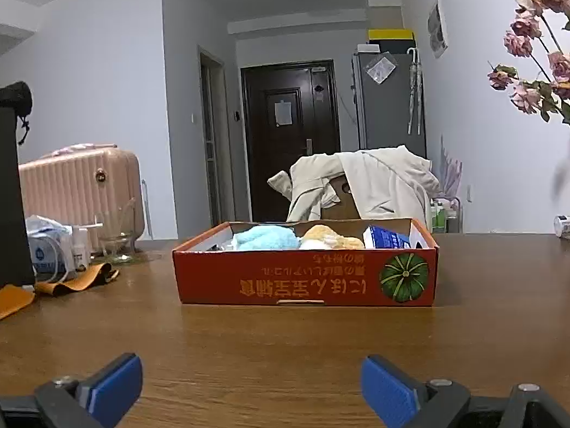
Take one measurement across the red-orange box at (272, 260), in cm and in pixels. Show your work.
Actual size ≈ 31.7 cm
Edges: (173, 260), (437, 262)
Size in pixels = √((437 - 173)² + (262 - 260)²) = 264 px
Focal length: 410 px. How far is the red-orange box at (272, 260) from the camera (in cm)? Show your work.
Distance from the camera = focal length × actual size / size in pixels = 410 × 31.7 / 264 = 49.2 cm
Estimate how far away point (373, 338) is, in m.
0.384
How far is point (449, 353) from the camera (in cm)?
33.3
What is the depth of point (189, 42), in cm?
324.9
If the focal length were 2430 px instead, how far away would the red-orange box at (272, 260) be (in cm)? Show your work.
Distance from the camera = focal length × actual size / size in pixels = 2430 × 31.7 / 264 = 291.8 cm
